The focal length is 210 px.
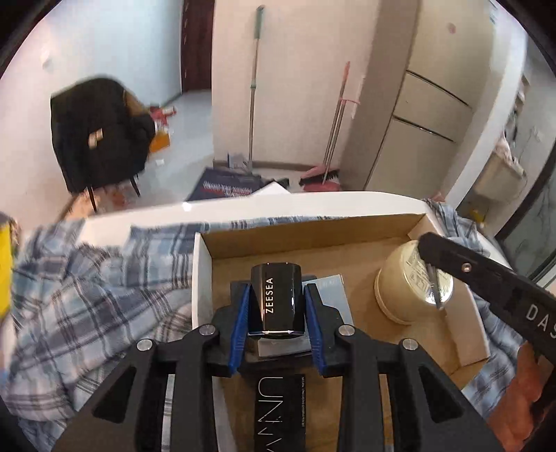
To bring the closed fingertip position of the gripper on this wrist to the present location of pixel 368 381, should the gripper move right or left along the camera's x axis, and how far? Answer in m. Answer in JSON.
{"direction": "right", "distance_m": 0.028}

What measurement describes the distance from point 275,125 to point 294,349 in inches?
55.35

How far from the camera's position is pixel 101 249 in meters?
0.17

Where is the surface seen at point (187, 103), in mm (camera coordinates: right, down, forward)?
(-1432, -2072, 2686)

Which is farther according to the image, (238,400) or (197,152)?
(197,152)

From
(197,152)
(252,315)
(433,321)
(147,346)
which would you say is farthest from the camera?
(197,152)

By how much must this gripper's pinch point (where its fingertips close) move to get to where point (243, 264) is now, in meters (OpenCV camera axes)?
(-0.031, -0.008, 0.057)

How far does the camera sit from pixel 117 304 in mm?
143

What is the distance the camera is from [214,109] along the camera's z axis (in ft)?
3.86

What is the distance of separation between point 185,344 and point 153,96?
3.38 meters

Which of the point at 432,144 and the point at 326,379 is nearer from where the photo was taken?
the point at 326,379

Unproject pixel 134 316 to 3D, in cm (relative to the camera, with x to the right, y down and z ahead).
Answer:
(-12.4, 7.1, 14.4)

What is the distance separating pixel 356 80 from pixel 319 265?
1.39m

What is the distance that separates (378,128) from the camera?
94.4 centimetres

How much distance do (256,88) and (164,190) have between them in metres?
0.93

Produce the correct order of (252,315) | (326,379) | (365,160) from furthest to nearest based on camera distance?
(365,160) > (326,379) > (252,315)

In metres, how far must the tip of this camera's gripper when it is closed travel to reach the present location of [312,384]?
0.08

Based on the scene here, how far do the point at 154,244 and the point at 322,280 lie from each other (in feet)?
0.54

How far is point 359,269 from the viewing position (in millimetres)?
198

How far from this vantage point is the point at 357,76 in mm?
1008

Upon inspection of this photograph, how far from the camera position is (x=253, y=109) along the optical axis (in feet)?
3.85

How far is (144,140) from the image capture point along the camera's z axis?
920 mm

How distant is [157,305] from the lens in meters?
0.15

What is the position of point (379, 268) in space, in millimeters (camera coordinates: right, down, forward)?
(104, 35, 199)

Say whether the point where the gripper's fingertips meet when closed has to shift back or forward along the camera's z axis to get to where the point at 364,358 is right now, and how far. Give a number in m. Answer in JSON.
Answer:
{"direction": "back", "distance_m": 0.070}

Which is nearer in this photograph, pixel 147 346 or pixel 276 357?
pixel 147 346

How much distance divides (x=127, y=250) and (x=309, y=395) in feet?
0.71
